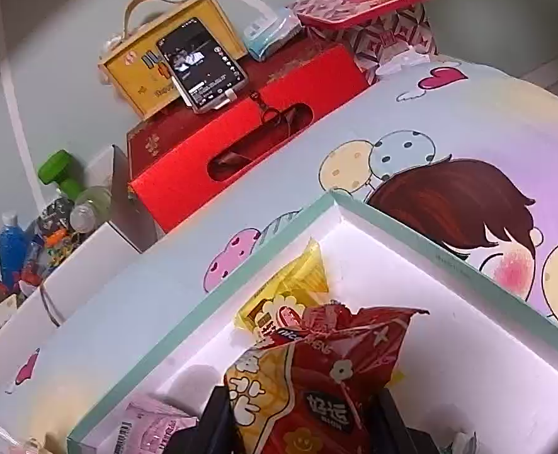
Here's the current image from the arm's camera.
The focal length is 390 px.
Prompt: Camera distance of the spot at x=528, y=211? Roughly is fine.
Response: 21 cm

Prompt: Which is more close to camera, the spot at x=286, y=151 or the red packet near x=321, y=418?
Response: the red packet near x=321, y=418

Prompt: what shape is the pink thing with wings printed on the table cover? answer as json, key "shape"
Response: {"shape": "heart"}

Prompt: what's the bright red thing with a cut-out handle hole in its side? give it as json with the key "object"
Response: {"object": "box"}

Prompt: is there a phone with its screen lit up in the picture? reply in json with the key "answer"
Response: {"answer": "yes"}

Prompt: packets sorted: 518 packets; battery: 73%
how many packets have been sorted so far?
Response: 518 packets have been sorted so far.

